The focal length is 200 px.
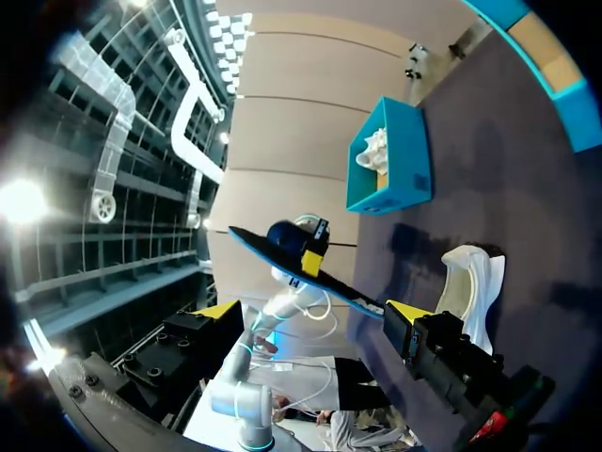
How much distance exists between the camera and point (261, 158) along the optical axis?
6.219ft

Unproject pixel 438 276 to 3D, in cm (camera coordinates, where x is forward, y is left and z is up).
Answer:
(40.2, -30.0, -10.7)

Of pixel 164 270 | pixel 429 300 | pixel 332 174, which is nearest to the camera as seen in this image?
pixel 429 300

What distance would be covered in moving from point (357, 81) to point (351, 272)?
1.99 m

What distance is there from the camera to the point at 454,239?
0.36 meters

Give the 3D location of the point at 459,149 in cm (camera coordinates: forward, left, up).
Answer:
(34.0, -33.9, 19.2)

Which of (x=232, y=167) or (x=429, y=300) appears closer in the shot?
(x=429, y=300)

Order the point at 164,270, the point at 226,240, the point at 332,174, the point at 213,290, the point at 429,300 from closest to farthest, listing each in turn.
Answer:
the point at 429,300, the point at 226,240, the point at 332,174, the point at 164,270, the point at 213,290

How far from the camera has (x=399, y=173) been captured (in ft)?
1.45

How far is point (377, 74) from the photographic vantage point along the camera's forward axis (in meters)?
1.57

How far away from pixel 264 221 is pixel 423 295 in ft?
4.94

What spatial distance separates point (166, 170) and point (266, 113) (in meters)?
5.04

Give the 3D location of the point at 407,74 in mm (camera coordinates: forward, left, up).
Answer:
(1539, -1068, 1789)

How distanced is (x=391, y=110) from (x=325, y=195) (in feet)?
4.93

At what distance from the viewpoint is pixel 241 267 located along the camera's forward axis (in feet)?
5.95

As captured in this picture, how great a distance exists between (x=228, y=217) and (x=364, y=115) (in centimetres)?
172.8

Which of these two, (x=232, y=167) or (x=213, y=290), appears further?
(x=213, y=290)

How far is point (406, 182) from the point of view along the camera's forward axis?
44.4 cm

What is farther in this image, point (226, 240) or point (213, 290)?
point (213, 290)

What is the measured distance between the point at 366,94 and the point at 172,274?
683.2 cm

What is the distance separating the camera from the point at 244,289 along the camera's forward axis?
1.94 meters

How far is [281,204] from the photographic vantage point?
6.002 ft

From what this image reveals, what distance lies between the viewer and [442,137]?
0.40m
